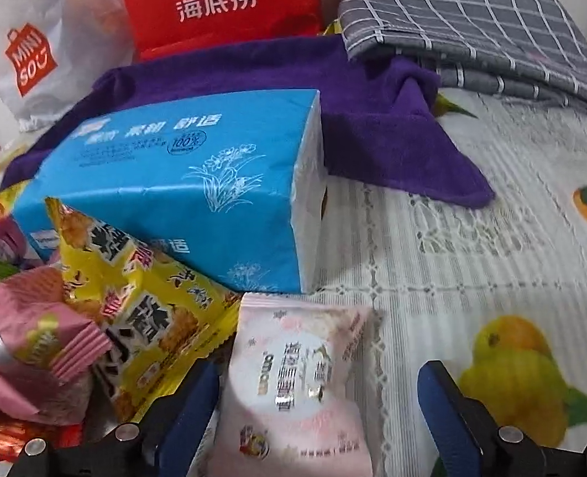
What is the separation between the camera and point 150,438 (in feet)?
0.218

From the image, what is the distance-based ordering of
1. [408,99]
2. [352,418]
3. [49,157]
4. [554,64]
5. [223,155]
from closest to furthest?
[352,418] → [223,155] → [49,157] → [408,99] → [554,64]

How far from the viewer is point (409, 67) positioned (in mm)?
222

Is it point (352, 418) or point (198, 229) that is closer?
point (352, 418)

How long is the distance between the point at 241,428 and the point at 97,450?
0.163 feet

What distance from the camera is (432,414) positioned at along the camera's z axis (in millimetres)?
87

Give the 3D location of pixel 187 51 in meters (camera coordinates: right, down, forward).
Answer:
(-0.127, -0.224, 0.347)

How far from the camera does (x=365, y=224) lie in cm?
17.0

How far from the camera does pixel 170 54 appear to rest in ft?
1.181

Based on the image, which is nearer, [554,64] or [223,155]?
[223,155]

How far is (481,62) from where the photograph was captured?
248 mm

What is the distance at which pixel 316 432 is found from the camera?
3.61 inches

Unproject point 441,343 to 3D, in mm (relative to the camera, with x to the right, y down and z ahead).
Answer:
(58, 40, 120)

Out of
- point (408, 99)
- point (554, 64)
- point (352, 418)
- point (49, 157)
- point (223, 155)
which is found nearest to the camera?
point (352, 418)

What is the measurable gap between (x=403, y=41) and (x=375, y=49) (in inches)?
1.00

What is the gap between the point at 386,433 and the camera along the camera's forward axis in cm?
9.9

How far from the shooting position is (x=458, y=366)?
11.2 centimetres

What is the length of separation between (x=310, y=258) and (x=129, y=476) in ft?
0.350

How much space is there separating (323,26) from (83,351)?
0.397 metres

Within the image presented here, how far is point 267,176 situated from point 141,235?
0.061 meters

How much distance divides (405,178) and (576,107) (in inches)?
10.88

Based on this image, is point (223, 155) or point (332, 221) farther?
point (332, 221)

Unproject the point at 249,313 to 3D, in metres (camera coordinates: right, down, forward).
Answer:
(-0.018, 0.030, 0.135)
